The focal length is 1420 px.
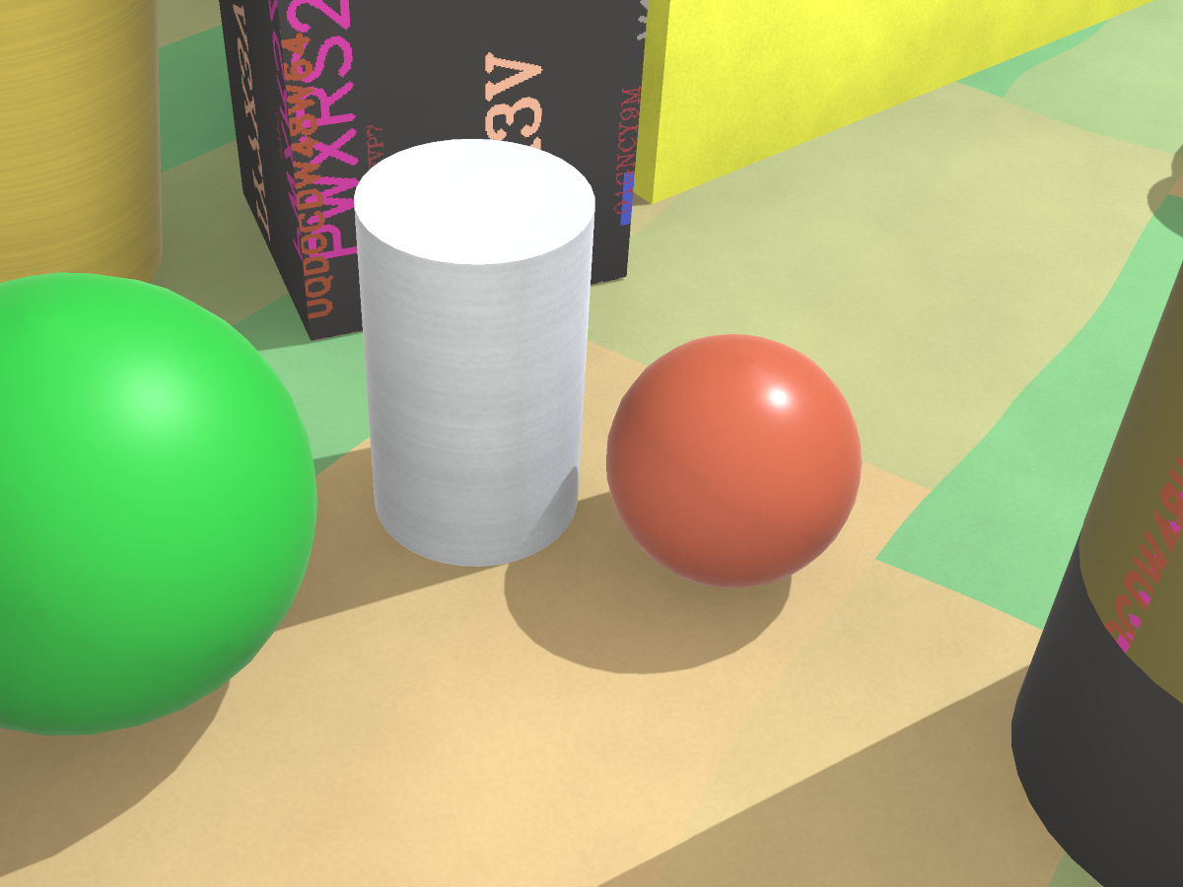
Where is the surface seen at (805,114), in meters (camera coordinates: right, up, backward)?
(0.055, 0.084, -0.365)

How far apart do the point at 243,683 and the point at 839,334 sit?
0.148 metres

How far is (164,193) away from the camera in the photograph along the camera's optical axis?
336mm

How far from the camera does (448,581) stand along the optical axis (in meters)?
0.245

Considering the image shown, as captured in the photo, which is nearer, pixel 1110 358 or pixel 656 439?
pixel 656 439

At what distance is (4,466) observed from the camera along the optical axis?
0.175m

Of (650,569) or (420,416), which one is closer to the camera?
(420,416)

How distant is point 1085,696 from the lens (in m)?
0.197

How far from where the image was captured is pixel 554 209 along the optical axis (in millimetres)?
220

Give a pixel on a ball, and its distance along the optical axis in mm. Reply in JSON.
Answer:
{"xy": [138, 503], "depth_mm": 179}

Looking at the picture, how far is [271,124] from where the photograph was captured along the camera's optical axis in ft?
0.918

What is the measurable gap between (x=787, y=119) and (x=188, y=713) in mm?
218

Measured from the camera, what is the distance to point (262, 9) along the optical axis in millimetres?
261

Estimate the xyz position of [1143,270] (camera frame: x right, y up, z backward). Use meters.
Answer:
(0.129, 0.040, -0.332)

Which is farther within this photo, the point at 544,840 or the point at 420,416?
the point at 420,416

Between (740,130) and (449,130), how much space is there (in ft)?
0.327

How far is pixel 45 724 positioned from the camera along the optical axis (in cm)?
19.2

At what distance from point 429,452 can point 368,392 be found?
1.7 cm
